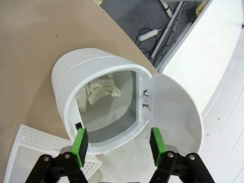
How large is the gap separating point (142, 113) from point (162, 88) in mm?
70

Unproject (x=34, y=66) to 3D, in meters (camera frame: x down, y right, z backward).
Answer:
(-0.051, -0.159, -0.212)

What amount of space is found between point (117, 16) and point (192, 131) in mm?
1269

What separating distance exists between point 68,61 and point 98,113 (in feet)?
0.43

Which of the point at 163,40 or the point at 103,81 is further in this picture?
the point at 163,40

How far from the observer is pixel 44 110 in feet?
0.84

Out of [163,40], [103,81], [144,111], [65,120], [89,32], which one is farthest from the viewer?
[163,40]

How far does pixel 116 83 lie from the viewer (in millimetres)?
283

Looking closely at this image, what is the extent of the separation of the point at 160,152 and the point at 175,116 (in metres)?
0.06

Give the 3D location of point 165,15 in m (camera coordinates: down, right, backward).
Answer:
(-0.951, 0.531, -1.422)

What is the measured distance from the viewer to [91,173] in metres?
0.32

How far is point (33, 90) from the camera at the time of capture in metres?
0.23

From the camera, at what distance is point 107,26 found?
25.4cm

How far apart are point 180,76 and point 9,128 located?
547mm

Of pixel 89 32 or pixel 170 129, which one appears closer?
pixel 170 129

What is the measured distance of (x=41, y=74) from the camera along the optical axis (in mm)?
226

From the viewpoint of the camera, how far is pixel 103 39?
26.3 centimetres

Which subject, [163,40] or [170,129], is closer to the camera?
[170,129]

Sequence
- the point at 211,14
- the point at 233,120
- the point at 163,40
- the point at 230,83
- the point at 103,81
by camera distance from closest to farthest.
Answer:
the point at 103,81, the point at 211,14, the point at 233,120, the point at 230,83, the point at 163,40

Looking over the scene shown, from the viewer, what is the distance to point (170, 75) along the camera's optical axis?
445 millimetres

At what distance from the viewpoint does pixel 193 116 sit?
11.2 centimetres

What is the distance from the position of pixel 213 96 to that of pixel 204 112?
0.600ft

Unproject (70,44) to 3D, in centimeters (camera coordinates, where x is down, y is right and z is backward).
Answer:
(-9.2, -9.5, -23.2)
